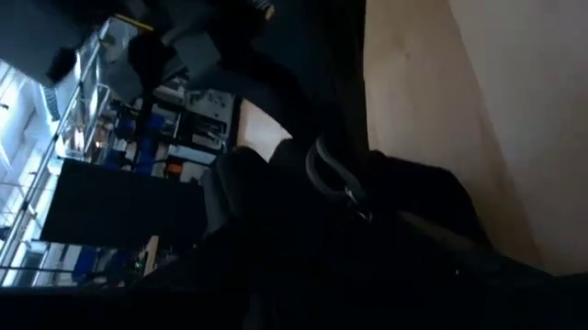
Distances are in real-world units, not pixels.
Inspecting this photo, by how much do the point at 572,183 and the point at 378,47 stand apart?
201mm

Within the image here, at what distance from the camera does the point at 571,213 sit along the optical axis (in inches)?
5.15

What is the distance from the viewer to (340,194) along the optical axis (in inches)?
4.94

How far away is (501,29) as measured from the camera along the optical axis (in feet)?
0.59

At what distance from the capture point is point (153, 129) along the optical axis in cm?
336.2

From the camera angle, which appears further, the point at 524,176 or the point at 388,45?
the point at 388,45

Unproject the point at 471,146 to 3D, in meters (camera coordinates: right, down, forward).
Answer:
(0.107, -0.013, 0.179)

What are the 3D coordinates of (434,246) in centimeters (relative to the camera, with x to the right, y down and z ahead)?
(3.4, 1.9, 7.2)

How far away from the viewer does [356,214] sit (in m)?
0.12

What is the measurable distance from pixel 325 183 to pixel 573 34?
0.15m

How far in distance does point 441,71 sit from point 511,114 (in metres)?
0.07

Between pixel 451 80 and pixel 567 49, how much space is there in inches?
2.47

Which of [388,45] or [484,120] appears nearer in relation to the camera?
[484,120]

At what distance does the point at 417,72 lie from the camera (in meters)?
0.23

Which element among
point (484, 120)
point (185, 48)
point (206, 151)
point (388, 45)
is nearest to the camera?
point (185, 48)

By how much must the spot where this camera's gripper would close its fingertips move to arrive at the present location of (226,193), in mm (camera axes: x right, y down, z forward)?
(-42, -7, 26)

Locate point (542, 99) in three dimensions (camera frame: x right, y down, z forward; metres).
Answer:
(0.127, -0.035, 0.152)

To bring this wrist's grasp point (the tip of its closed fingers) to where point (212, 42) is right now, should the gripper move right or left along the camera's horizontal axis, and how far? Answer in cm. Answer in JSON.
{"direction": "left", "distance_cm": 4.0}

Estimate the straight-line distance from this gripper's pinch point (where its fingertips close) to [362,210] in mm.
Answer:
21

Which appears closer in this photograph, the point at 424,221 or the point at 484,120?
the point at 424,221

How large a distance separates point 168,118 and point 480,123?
368.3 cm

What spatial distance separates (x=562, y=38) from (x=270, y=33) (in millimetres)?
154

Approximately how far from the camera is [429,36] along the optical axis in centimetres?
23.0

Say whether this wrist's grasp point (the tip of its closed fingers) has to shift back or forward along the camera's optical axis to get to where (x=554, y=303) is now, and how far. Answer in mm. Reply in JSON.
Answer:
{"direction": "back", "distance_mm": 67}

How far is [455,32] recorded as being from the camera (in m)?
0.21

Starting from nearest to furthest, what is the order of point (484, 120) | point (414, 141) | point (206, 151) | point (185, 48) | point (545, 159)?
point (185, 48), point (545, 159), point (484, 120), point (414, 141), point (206, 151)

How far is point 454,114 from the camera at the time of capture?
0.20 meters
